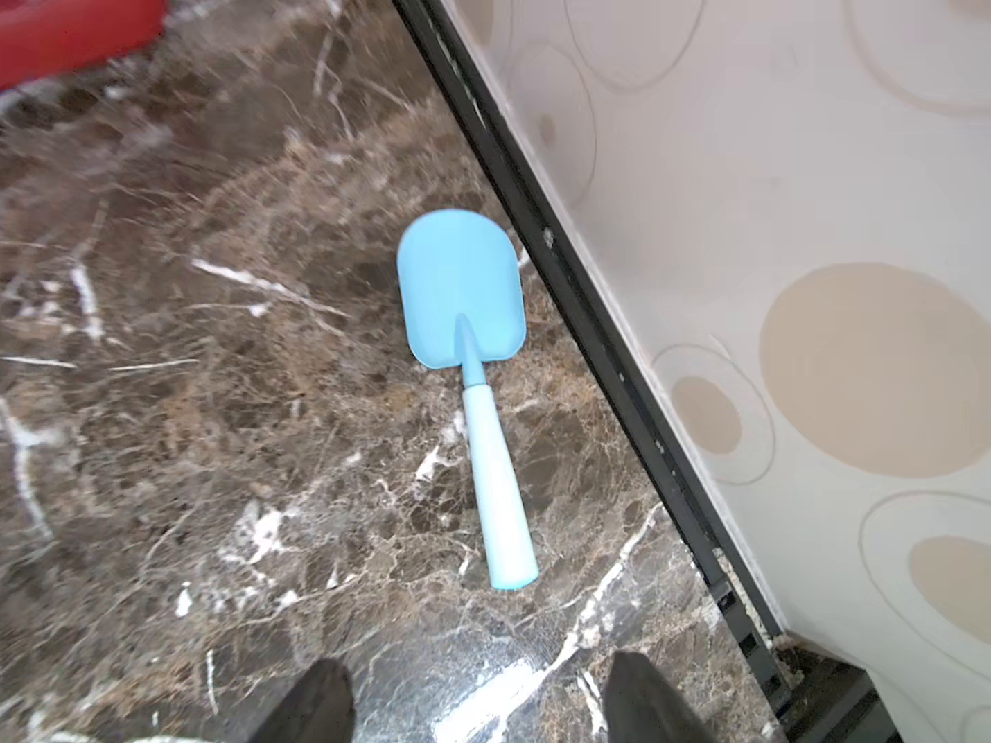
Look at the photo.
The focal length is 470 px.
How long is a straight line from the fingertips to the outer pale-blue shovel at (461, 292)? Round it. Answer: Something like 0.21 meters.
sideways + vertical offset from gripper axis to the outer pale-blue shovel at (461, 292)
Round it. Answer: The gripper should go 0.01 meters to the left and 0.03 meters up.
